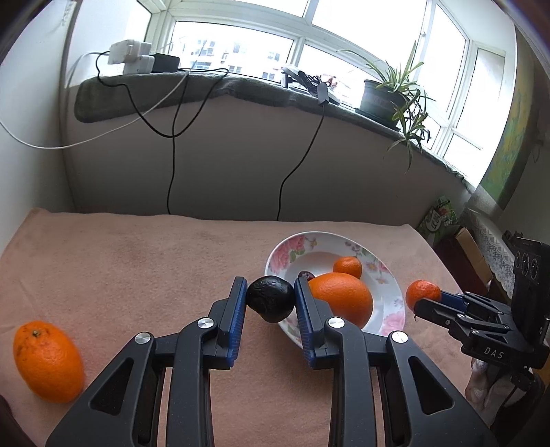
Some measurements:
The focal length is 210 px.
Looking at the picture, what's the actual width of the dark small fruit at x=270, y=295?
In reality, the dark small fruit at x=270, y=295 is 2.8 centimeters wide.
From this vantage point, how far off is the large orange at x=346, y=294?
The large orange at x=346, y=294 is at a depth of 16.9 centimeters.
